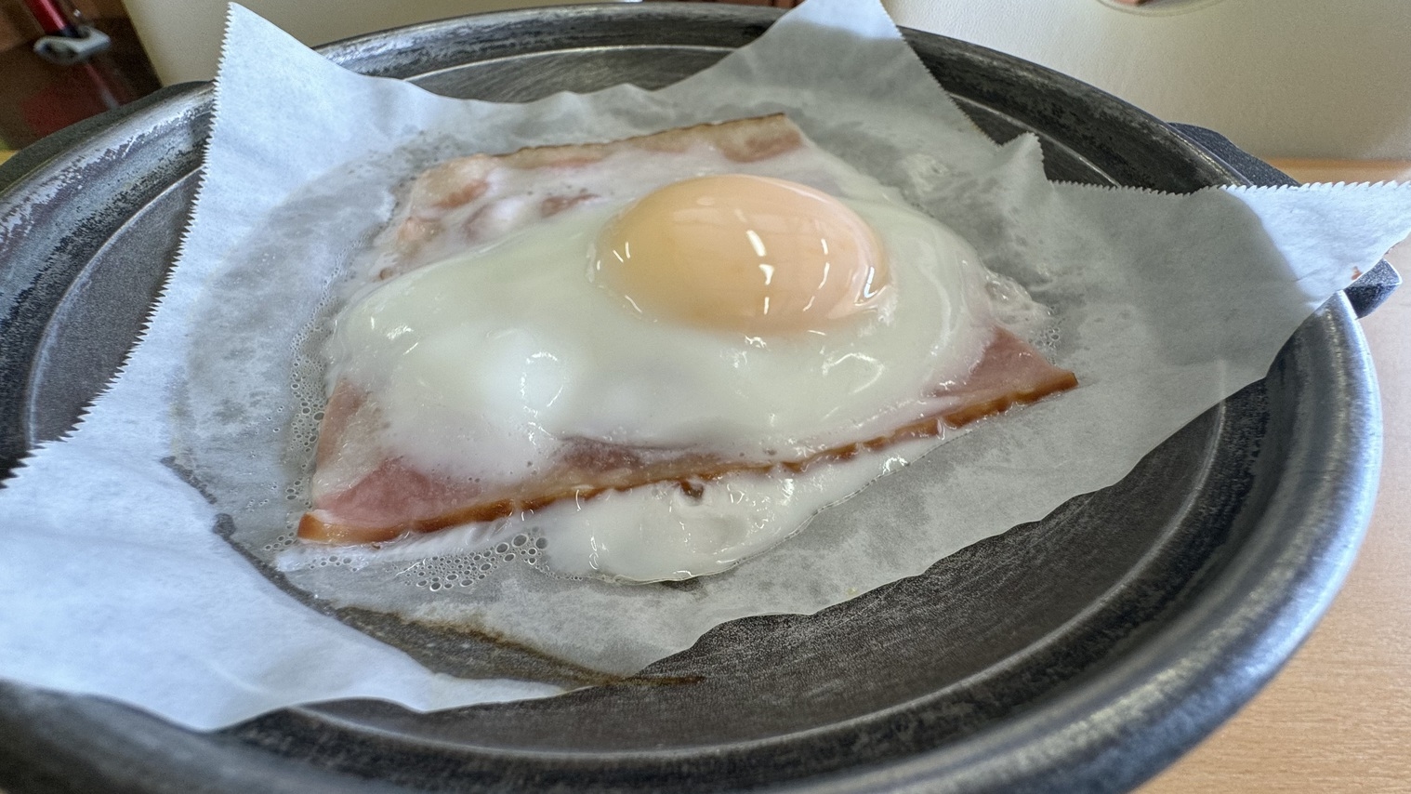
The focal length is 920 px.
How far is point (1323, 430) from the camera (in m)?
0.106
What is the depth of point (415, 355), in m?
0.133
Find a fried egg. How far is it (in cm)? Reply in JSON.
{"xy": [675, 360], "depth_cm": 13.3}
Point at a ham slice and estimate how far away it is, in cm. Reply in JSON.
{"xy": [580, 466], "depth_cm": 12.9}
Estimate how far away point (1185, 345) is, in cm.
12.8
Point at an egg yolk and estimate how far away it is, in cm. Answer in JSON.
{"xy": [741, 256], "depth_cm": 13.5}
